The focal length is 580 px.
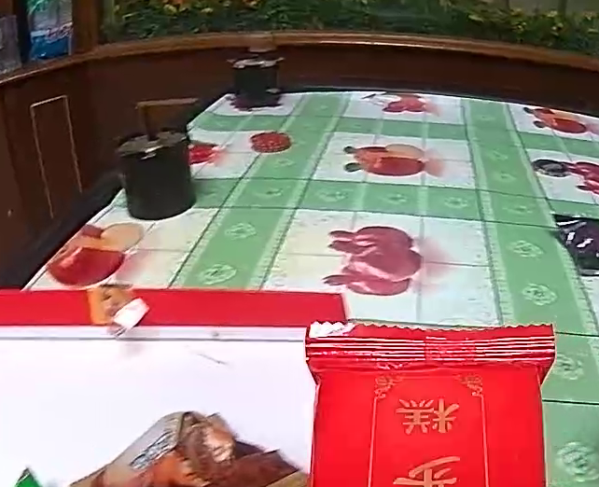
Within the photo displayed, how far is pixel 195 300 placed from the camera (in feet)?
0.95

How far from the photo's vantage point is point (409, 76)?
1328 mm

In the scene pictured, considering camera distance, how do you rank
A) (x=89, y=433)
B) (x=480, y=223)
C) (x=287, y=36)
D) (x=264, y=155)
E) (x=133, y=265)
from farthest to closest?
(x=287, y=36) → (x=264, y=155) → (x=480, y=223) → (x=133, y=265) → (x=89, y=433)

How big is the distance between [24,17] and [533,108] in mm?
1362

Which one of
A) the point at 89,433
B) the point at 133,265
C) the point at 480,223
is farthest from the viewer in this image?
the point at 480,223

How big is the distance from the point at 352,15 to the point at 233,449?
53.37 inches

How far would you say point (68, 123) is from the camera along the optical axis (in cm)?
146.4

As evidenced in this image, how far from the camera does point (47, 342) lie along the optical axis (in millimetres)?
293

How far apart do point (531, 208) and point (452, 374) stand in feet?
1.17

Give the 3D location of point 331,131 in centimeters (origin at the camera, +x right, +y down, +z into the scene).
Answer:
(3.1, -12.1, 61.0)

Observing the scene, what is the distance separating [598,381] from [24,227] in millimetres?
1546

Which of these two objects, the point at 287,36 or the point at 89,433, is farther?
the point at 287,36

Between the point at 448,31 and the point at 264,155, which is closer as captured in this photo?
the point at 264,155

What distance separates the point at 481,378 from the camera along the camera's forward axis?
0.12 meters

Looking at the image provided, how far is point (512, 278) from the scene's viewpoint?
349 millimetres

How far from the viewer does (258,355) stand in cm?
28.5

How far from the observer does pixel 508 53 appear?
1.26 metres

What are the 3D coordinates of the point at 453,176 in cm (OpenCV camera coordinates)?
(13.4, -6.1, 49.7)

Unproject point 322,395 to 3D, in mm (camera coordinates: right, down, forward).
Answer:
(5, 35, 129)

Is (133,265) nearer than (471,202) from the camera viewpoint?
Yes

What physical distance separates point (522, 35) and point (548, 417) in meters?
1.29

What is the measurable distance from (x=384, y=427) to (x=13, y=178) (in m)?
1.55

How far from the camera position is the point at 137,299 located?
28.4 cm
